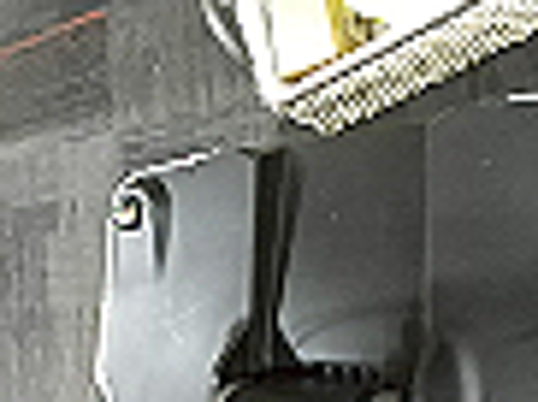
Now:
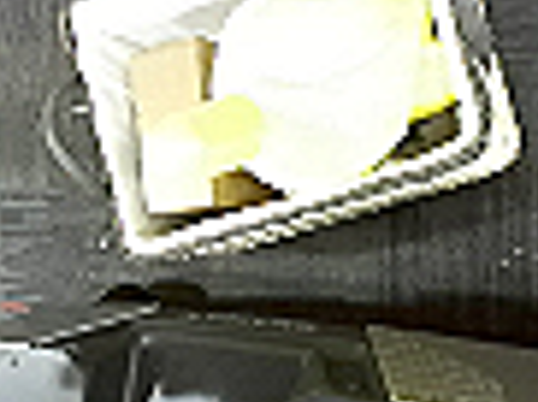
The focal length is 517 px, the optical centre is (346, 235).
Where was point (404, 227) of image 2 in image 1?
[482, 84]
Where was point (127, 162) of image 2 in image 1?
[262, 39]
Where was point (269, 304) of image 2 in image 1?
hidden
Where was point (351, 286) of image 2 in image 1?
hidden
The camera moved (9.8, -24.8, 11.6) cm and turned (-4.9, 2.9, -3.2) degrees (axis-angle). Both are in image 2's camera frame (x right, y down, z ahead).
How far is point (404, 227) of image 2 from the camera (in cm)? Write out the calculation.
Same point in image 1: (482, 84)
Lens distortion: small
Without the rotation = (482, 84) rotated by (4.9, -2.9, 3.2) degrees = (467, 44)
Disparity in y = 44 - 227 = -183 px
Pixels from centre = 44 - 235 = -191 px
Depth = (focal length * move down - pixels from centre * move ahead) / disparity = (517 * (-24.8) - (-191) * 11.6) / (-183) = (-12821.6 - (-2215.6)) / (-183) = -10606 / (-183) = 58.0 cm
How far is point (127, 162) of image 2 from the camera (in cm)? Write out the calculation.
Same point in image 1: (262, 39)
Lens distortion: small
Without the rotation = (262, 39) rotated by (4.9, -2.9, 3.2) degrees = (244, -21)
Disparity in y = -21 - 162 = -183 px
Pixels from centre = -21 - 235 = -256 px
Depth = (focal length * move down - pixels from centre * move ahead) / disparity = (517 * (-24.8) - (-256) * 11.6) / (-183) = (-12821.6 - (-2969.6)) / (-183) = -9852 / (-183) = 53.8 cm
